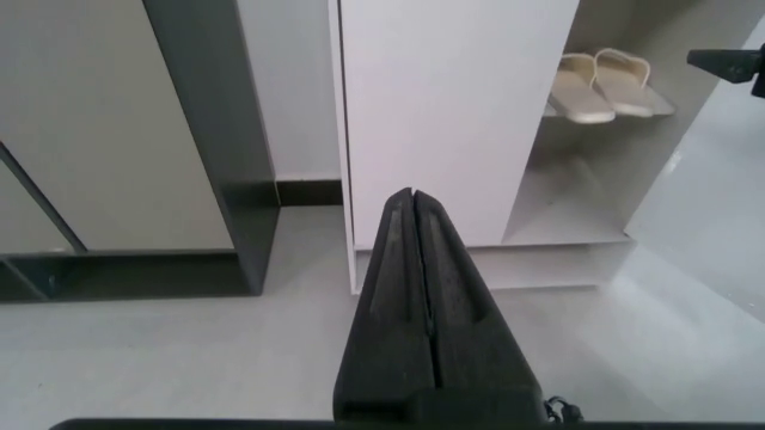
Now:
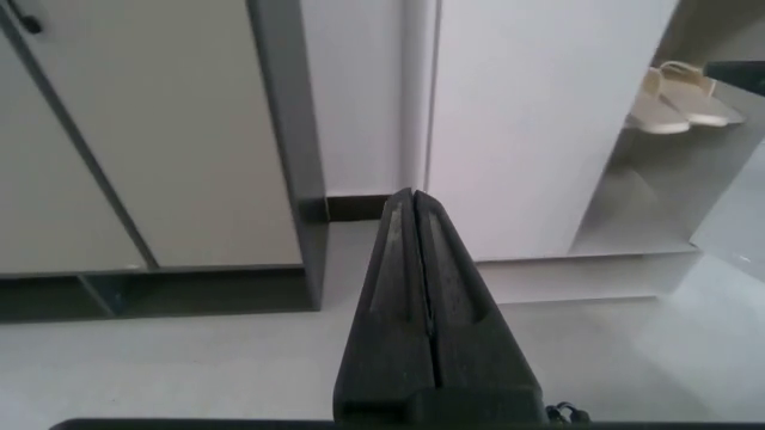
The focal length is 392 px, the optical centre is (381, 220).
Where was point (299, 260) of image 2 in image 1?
[231, 245]
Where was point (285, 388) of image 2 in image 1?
[215, 373]
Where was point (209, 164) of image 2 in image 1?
[123, 147]
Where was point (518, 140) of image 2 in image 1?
[438, 127]
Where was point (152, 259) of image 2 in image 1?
[79, 243]
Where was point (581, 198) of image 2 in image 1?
[509, 187]
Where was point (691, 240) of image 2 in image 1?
[625, 230]
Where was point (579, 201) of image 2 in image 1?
[507, 190]
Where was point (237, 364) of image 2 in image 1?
[170, 349]
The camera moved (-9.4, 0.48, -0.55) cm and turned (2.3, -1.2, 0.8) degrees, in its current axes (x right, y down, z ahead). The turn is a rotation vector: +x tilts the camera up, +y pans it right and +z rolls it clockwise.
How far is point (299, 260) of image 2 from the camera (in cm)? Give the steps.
Match in image 1: (231, 245)
Lens distortion: small
With the camera's turn undone = (231, 245) rotated by (-2.3, 1.2, -0.8) degrees = (240, 263)
Disparity in x = 240 - 299 = -59 px
Pixels from centre = 240 - 381 = -141 px
Depth = (focal length × move right - pixels from centre × move ahead) / disparity = (392 × (-9.4) - (-141) × (-0.55)) / (-59) = (-3684.8 - 77.55) / (-59) = -3762.35 / (-59) = 63.8 cm
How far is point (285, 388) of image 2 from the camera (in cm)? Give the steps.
Match in image 1: (215, 373)
Lens distortion: small
With the camera's turn undone = (215, 373) rotated by (-2.3, 1.2, -0.8) degrees = (224, 392)
Disparity in x = 224 - 285 = -61 px
Pixels from centre = 224 - 381 = -157 px
Depth = (focal length × move right - pixels from centre × move ahead) / disparity = (392 × (-9.4) - (-157) × (-0.55)) / (-61) = (-3684.8 - 86.35) / (-61) = -3771.15 / (-61) = 61.8 cm
